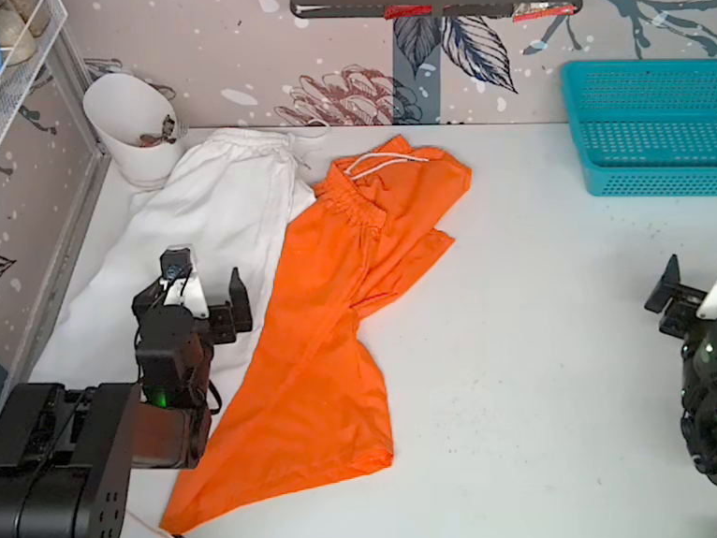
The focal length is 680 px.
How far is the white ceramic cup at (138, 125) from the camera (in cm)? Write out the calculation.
Physical size ~ 19.7 cm
Endpoints: (107, 71), (168, 179)
Size in pixels = sqrt((168 - 107)**2 + (179 - 71)**2) = 124 px
Depth = focal length * physical size / size in pixels = 680 * 19.7 / 124 = 108.0 cm
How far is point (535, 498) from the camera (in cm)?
84.0
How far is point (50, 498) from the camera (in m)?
0.45
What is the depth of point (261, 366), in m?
0.93
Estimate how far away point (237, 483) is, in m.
0.84
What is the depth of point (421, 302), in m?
1.01
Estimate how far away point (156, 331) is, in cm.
72.0
